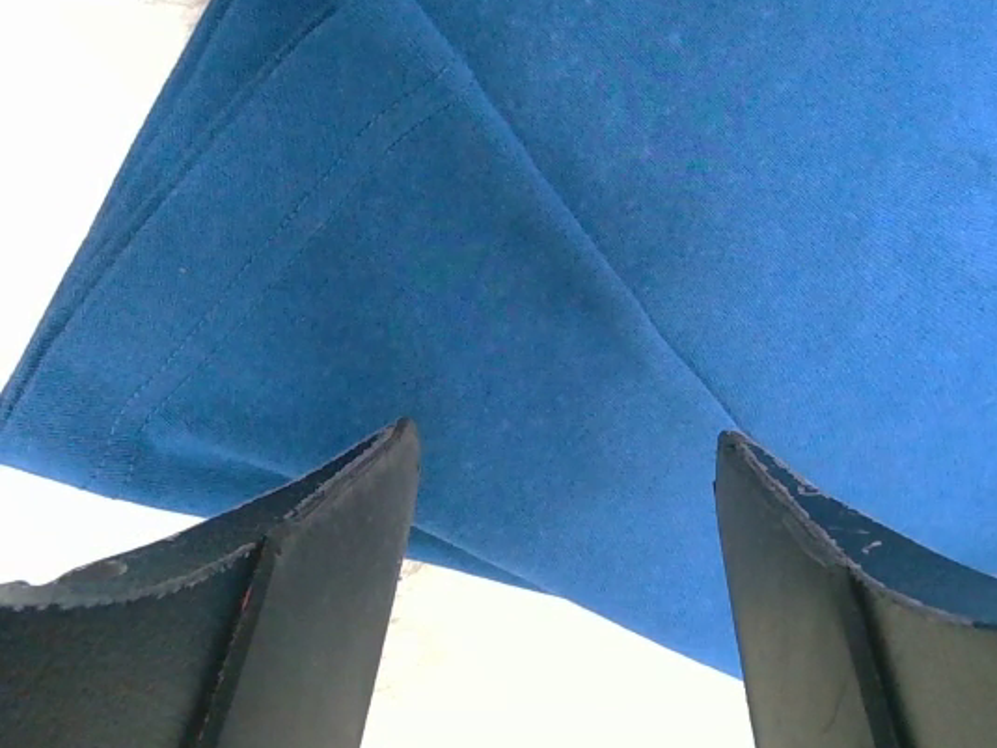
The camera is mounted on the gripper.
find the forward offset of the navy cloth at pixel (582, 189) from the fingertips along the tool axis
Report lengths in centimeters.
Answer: 6.5 cm
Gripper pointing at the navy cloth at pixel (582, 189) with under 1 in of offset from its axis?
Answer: yes
